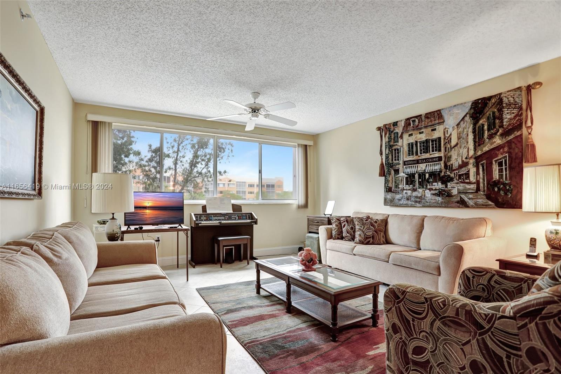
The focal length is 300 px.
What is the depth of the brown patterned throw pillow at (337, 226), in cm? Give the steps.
Edges: (336, 216), (337, 239)
Physical span across the view ≈ 36.1 cm
Span in the image = √((337 − 336)² + (239 − 216)²) = 23 px
Depth = focal length × physical span / span in the image = 300 × 36.1 / 23 = 470.9 cm
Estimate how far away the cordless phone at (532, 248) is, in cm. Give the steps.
Edges: (536, 238), (532, 258)
Physical span across the view ≈ 19.7 cm
Span in the image = √((536 − 532)² + (258 − 238)²) = 20 px
Depth = focal length × physical span / span in the image = 300 × 19.7 / 20 = 295.5 cm
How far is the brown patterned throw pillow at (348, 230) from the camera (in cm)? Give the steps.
Edges: (347, 216), (349, 241)
Physical span across the view ≈ 38.1 cm
Span in the image = √((349 − 347)² + (241 − 216)²) = 25 px
Depth = focal length × physical span / span in the image = 300 × 38.1 / 25 = 457.2 cm
